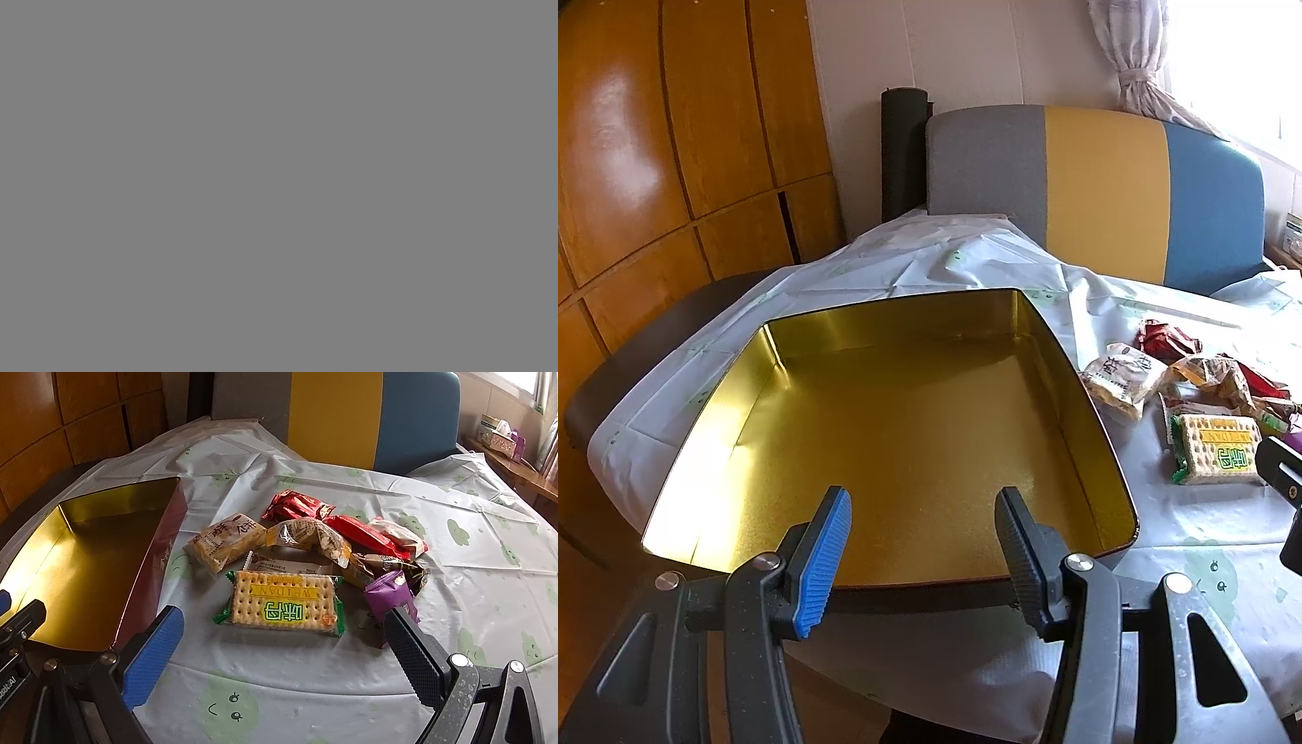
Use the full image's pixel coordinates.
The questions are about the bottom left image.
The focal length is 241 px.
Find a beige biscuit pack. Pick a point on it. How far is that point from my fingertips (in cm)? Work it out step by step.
Where the fingertips would meet: pixel (285, 603), depth: about 12.9 cm
Beige biscuit pack: pixel (223, 542), depth: about 26.0 cm
Forward = object depth - fingertip depth = 26.0 - 12.9 = 13.1 cm
Right of the fingertips: about -6.7 cm
Down from the fingertips: about -3.1 cm
Distance = sqrt(forward^2 + right^2 + down^2) = sqrt(13.1^2 + (-6.7)^2 + (-3.1)^2) = 15.0 cm
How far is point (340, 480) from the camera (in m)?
0.425
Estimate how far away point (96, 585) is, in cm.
22.5
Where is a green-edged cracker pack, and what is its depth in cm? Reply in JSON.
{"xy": [281, 604], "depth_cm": 19.7}
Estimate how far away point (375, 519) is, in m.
0.337
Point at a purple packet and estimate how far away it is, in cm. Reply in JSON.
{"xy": [391, 596], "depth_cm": 18.6}
